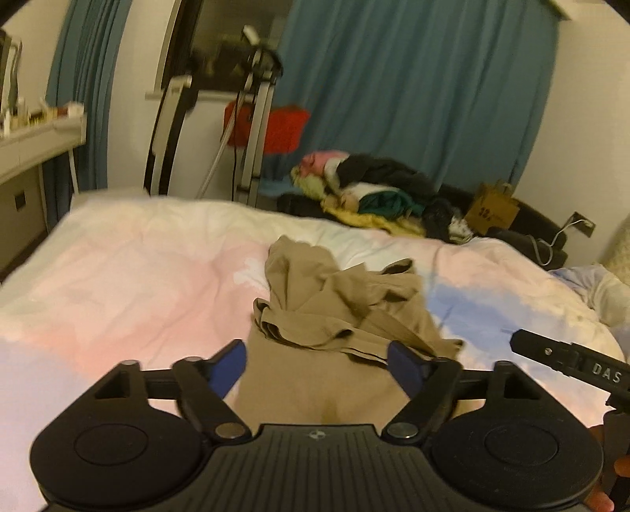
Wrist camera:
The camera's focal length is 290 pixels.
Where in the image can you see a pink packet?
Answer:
I don't see any pink packet in this image.
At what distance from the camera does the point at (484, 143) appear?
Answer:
About 58.9 inches.
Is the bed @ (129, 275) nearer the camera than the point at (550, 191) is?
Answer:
Yep.
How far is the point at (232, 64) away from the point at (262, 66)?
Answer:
About 28.6 inches.
